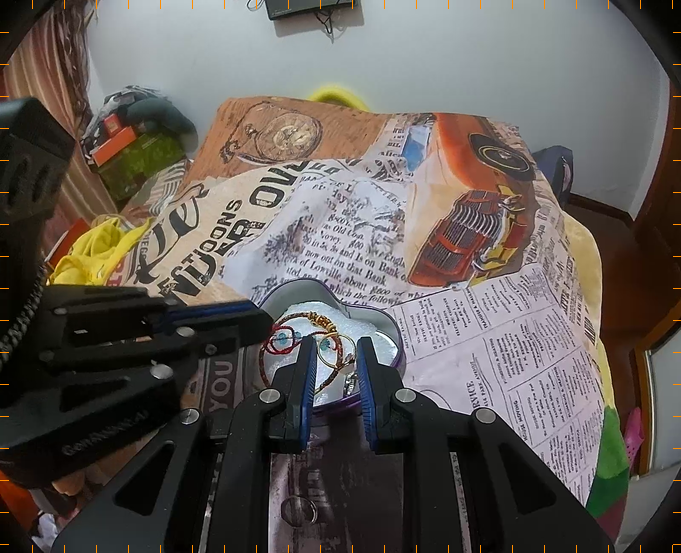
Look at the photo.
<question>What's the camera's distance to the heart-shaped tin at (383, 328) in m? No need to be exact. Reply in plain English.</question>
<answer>The heart-shaped tin at (383, 328) sits about 0.15 m away.</answer>
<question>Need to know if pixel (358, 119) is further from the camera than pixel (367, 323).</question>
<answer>yes</answer>
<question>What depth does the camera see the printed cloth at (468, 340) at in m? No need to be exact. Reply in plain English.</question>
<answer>I'd say 0.16 m.</answer>
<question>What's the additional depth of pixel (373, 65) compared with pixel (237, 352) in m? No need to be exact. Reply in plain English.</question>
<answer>Close to 0.68 m.</answer>
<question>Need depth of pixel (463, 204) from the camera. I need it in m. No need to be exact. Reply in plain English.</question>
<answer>About 0.26 m from the camera.</answer>
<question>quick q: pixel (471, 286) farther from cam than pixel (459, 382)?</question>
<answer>yes</answer>
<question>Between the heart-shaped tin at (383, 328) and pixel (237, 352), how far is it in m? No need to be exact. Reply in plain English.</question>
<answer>Just about 0.11 m.</answer>
